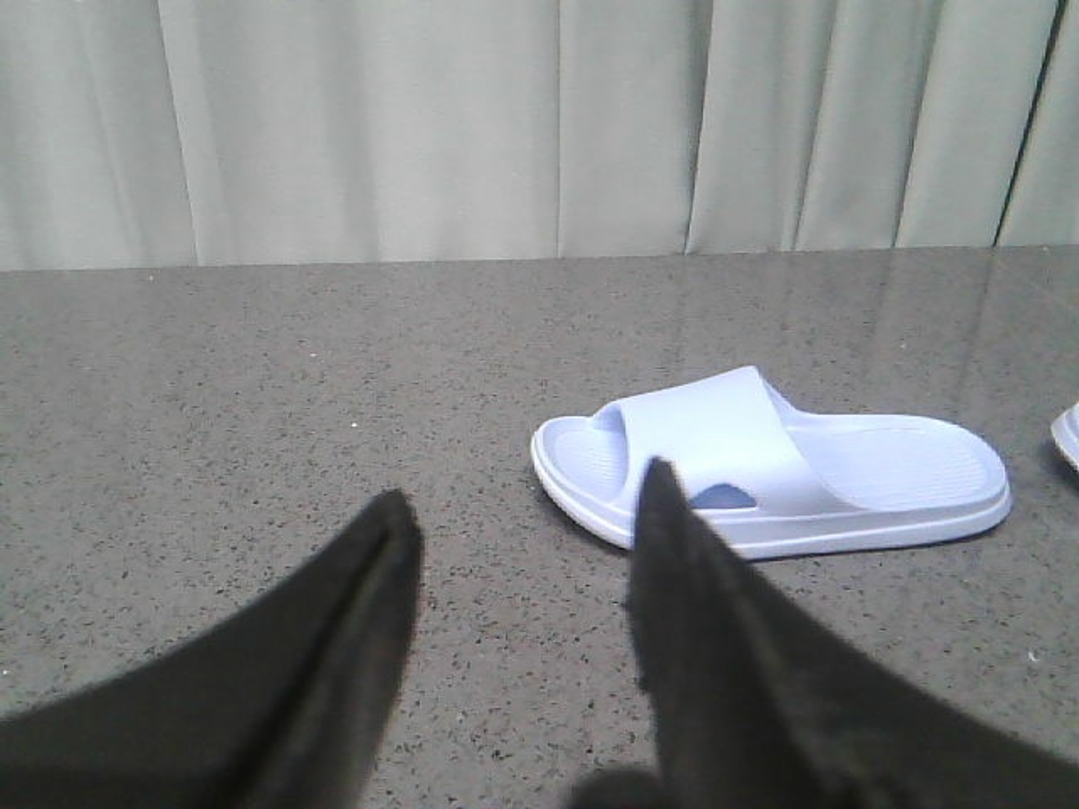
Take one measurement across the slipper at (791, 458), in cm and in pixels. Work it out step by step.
True size ≈ 22.5 cm
Opposite edges: (542, 481), (984, 442)
Size in pixels = √((984 - 542)² + (481 - 442)²) = 444 px
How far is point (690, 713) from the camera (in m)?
0.096
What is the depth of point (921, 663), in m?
0.335
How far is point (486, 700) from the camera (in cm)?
32.0
